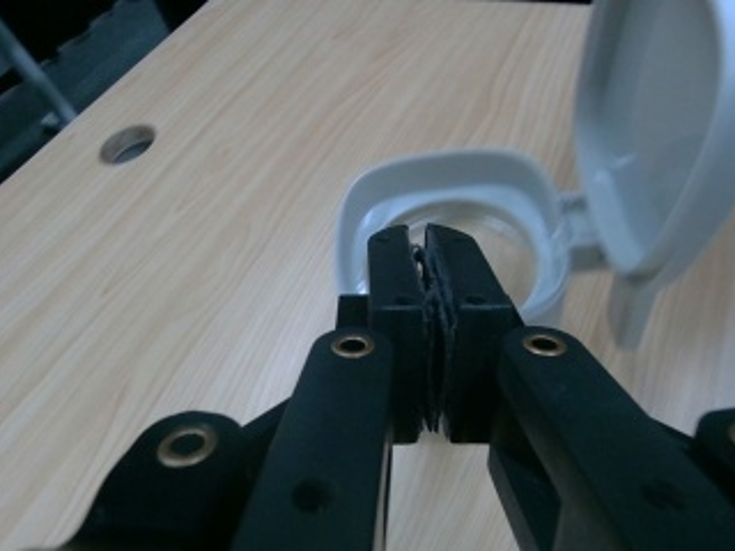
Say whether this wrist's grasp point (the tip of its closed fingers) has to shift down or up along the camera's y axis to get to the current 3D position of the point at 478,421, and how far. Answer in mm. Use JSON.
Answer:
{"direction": "down", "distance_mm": 23}

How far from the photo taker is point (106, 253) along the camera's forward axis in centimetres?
34.8

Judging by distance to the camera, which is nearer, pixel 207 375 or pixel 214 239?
pixel 207 375

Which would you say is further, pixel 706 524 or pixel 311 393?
pixel 311 393

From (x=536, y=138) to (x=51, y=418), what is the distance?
1.113 ft

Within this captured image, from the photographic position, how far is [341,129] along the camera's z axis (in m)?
0.372

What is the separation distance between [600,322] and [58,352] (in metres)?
0.312

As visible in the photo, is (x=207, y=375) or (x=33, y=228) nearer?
(x=207, y=375)

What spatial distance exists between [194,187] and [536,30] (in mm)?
298

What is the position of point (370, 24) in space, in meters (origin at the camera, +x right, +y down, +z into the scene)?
(0.003, -0.227, 0.449)

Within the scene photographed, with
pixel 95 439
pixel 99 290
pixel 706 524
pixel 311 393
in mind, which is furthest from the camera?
pixel 99 290

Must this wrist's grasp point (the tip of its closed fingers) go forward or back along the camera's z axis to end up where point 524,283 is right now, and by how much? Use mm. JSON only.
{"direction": "forward", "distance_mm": 153}

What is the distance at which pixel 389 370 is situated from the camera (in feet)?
0.230

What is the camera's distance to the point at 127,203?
1.229 feet

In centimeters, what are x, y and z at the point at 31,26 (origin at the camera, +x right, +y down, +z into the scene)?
(-107.4, -79.7, 161.3)

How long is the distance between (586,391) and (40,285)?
1.235 feet

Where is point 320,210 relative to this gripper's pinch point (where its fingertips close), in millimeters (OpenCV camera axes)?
(-44, -45, 219)

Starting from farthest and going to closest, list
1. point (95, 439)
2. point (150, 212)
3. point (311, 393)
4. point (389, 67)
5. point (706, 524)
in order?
point (389, 67) > point (150, 212) > point (95, 439) > point (311, 393) > point (706, 524)

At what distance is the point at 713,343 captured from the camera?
22.9 centimetres

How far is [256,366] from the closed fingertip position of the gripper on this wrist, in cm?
18.5

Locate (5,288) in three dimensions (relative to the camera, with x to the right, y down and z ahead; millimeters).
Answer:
(-249, 9, 349)

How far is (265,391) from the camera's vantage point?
26.4 cm

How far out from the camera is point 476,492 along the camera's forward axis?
0.214 m

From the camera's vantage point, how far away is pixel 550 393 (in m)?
0.063

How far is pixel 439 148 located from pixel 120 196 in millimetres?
241

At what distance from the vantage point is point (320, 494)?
0.052 m

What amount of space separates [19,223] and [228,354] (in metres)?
0.232
